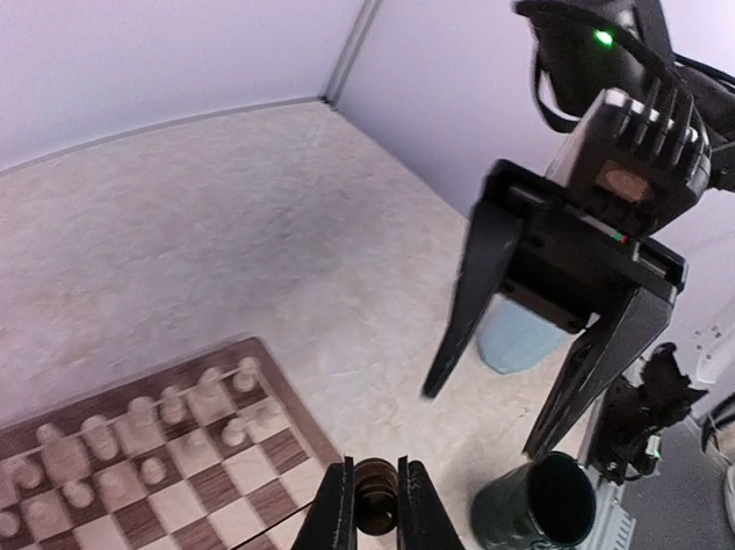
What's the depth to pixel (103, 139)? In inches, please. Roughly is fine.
18 inches.
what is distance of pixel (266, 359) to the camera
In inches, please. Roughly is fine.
13 inches.
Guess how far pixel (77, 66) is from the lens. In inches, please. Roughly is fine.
15 inches.
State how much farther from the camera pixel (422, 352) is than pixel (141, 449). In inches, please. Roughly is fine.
8 inches.
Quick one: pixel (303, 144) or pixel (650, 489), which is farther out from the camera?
Pixel (303, 144).
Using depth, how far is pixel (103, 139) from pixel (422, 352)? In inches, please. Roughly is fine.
20 inches.
